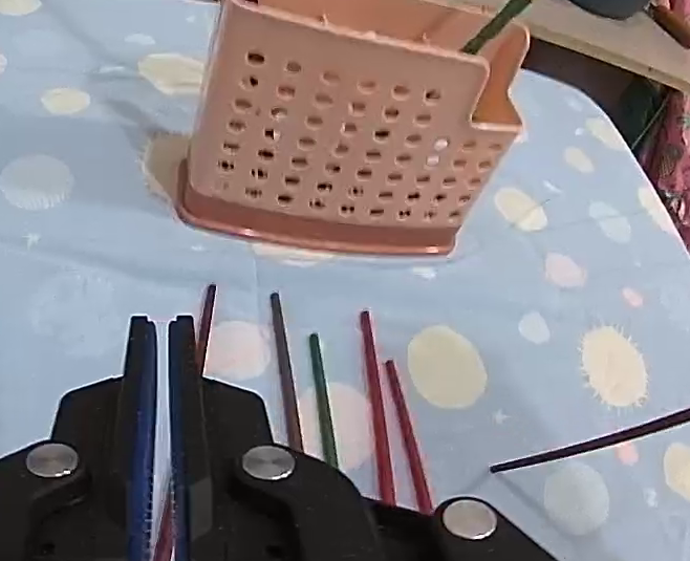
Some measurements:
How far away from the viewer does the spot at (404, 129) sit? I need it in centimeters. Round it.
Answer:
~34 cm
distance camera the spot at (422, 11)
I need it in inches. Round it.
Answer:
~14 in
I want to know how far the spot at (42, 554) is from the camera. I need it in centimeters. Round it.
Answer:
~7 cm
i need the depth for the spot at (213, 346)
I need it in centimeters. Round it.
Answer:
~33 cm
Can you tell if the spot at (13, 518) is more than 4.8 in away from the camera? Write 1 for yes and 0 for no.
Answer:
0
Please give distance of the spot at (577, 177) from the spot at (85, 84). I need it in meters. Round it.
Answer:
~0.42 m
